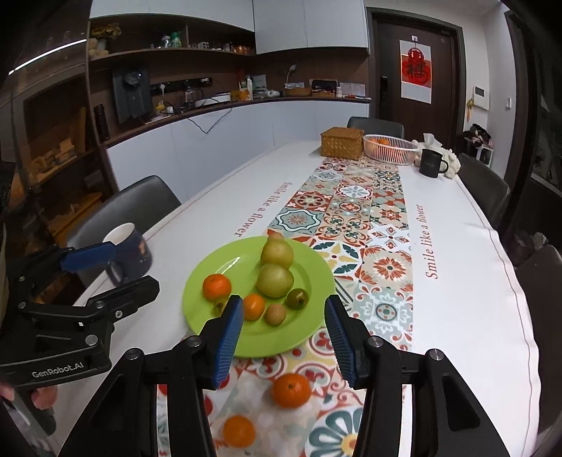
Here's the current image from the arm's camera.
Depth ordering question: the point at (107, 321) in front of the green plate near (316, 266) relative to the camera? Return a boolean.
True
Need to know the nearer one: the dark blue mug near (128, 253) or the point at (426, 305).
The point at (426, 305).
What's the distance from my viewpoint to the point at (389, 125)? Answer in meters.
1.074 m.
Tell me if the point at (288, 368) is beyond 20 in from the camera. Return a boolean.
False
